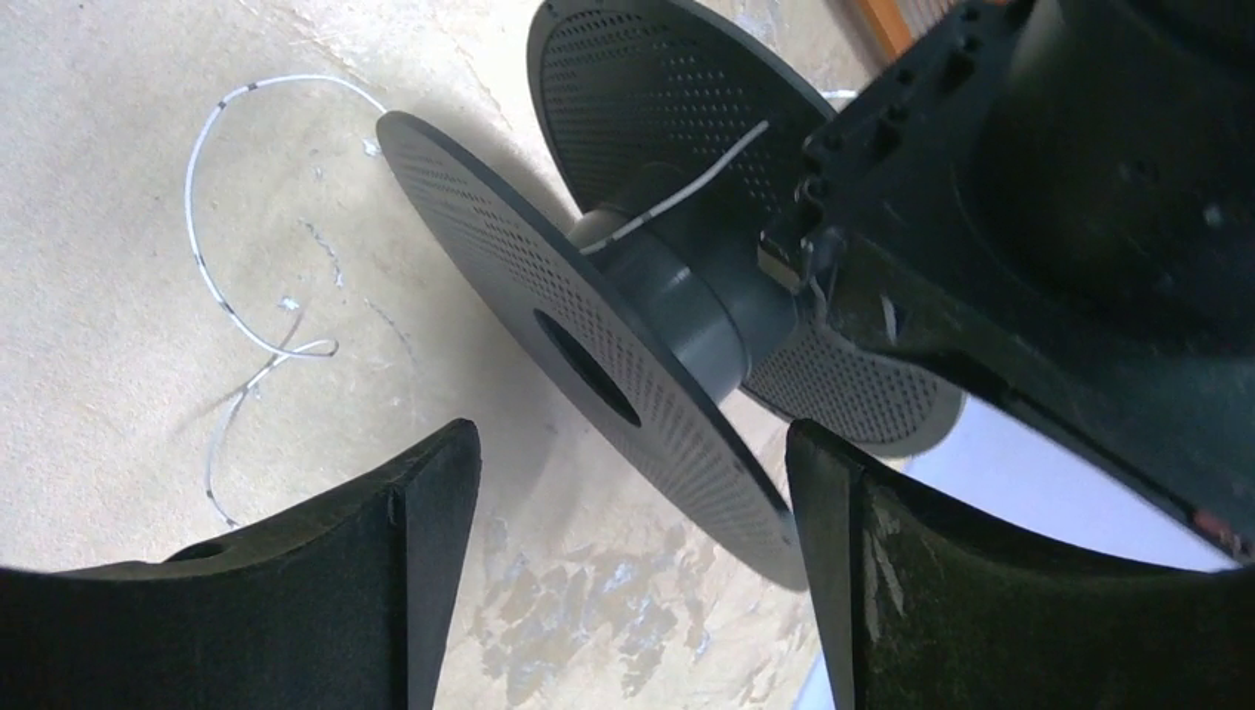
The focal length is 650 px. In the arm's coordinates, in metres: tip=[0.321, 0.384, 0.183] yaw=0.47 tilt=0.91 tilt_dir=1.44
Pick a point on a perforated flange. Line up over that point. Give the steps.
Perforated flange: pixel (656, 82)
Where the gripper would land: (412, 341)
Error right in the picture ≈ 0.039 m
Error up in the picture ≈ 0.090 m
Picture right, in the arm's axes = (cos(yaw), sin(yaw)) = (cos(0.47), sin(0.47)) = (0.892, 0.453)
Picture up, in the arm's axes = (-sin(yaw), cos(yaw)) = (-0.453, 0.892)
Move = error right · picture right + error up · picture up = 0.039 · (0.892, 0.453) + 0.090 · (-0.453, 0.892) = (-0.006, 0.098) m
Target = tip + move = (0.321, 0.384) + (-0.006, 0.098) = (0.315, 0.482) m
Length of the move = √((-0.006)² + 0.098²) = 0.098 m
Lined up before moving (within 0.02 m)? 0.098 ≥ 0.02, so no
